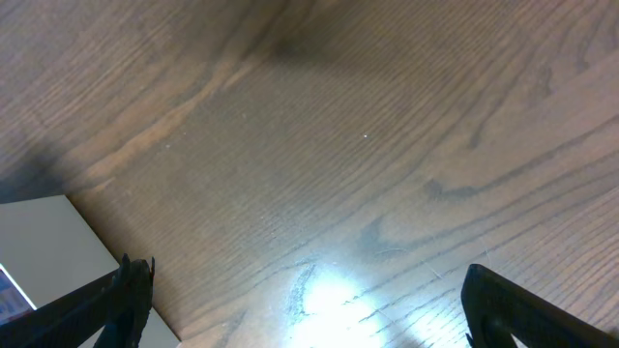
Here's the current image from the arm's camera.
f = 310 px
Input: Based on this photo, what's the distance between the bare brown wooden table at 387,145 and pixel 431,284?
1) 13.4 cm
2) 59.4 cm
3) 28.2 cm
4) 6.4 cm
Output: 1
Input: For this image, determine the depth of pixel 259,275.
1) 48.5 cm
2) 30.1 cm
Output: 2
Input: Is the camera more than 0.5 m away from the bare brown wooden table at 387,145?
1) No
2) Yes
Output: 1
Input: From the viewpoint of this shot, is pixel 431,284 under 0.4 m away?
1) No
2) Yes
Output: 2
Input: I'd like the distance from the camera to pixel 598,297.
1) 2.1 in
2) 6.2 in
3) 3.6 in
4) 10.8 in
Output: 4
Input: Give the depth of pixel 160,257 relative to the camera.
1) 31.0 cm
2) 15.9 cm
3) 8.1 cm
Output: 1
